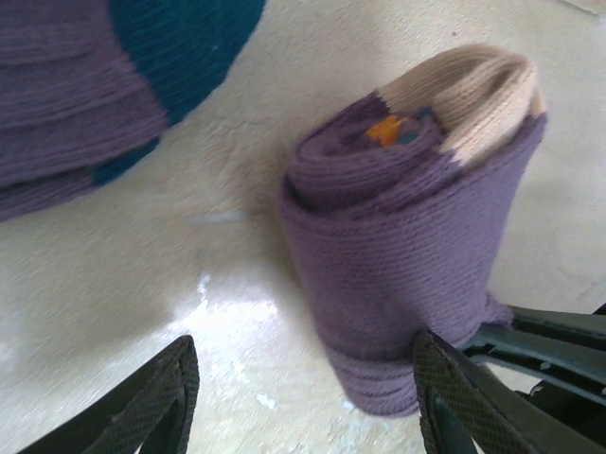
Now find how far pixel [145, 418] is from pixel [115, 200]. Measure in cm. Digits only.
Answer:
5.4
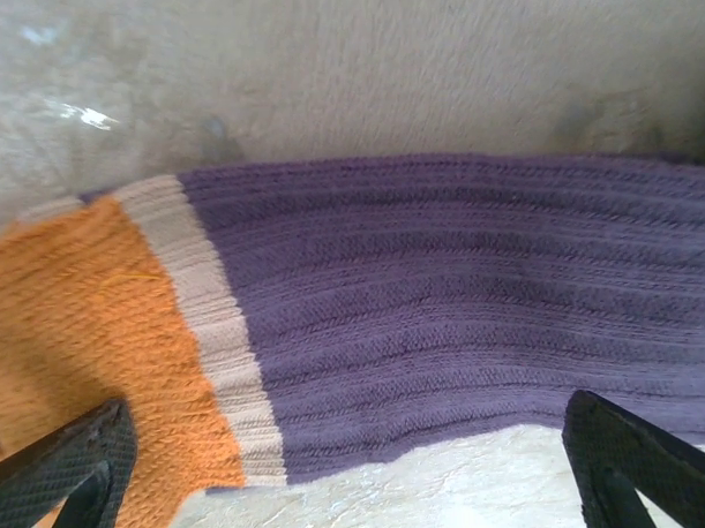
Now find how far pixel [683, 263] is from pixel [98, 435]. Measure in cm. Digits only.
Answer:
12.0
